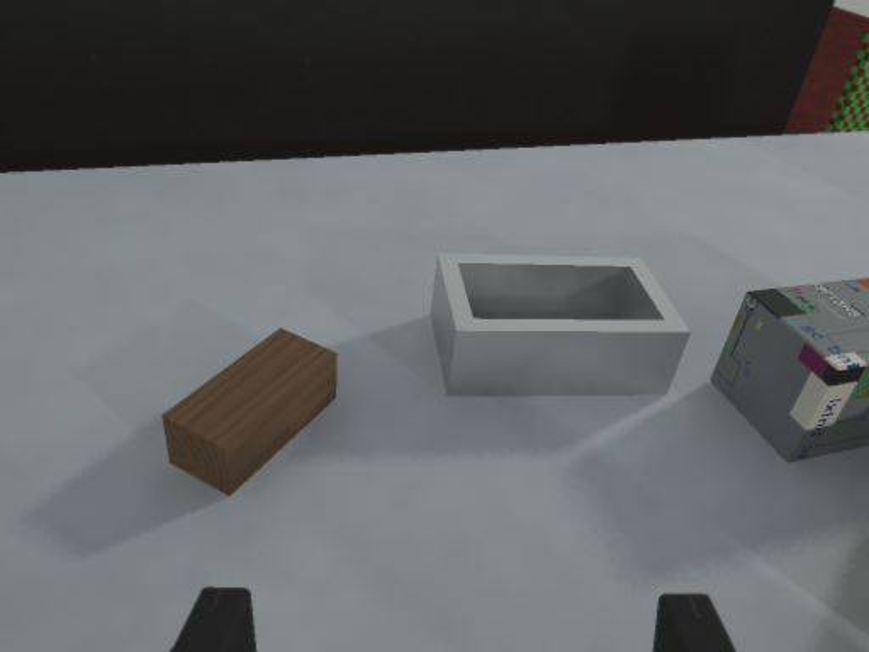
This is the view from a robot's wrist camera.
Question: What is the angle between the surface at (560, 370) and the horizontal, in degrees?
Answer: 90

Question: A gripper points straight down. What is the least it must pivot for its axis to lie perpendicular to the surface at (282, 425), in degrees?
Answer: 90

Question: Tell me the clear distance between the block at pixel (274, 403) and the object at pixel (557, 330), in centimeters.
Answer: 4.3

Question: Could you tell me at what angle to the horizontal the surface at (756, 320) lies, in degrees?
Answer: 90

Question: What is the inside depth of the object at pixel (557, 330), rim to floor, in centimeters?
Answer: 2.5

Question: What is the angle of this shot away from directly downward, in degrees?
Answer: 54

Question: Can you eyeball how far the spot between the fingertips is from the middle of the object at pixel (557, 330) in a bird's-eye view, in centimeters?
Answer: 16.4

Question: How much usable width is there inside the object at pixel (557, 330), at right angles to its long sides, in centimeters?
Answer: 4.0

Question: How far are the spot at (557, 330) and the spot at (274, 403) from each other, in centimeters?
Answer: 10.7

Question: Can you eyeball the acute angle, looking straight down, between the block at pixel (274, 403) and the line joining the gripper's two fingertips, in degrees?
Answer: 62

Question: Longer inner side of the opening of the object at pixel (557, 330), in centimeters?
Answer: 7.7

